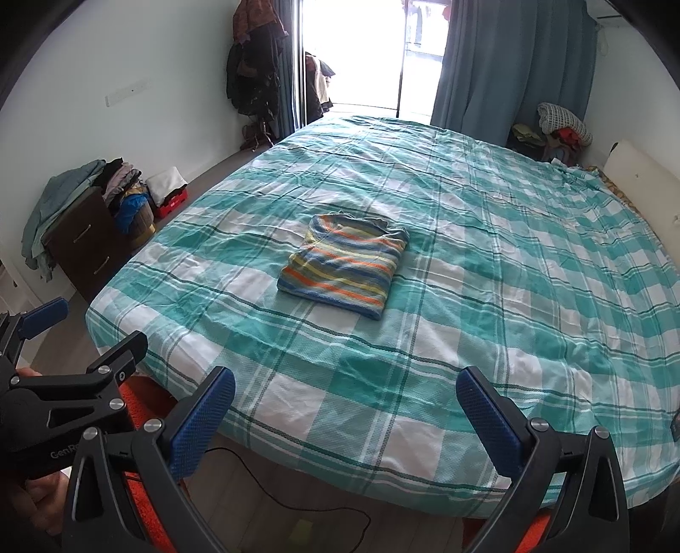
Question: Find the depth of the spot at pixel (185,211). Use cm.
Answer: Somewhere near 65.5 cm.

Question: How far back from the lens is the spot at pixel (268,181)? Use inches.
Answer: The depth is 29.0 in.

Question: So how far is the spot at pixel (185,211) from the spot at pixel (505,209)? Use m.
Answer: Roughly 1.021 m in a straight line.

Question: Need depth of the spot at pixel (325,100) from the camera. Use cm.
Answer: 261.6 cm or so.

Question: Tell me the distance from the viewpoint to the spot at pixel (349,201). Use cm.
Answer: Roughly 64.8 cm.

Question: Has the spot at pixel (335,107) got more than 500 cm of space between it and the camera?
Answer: No.

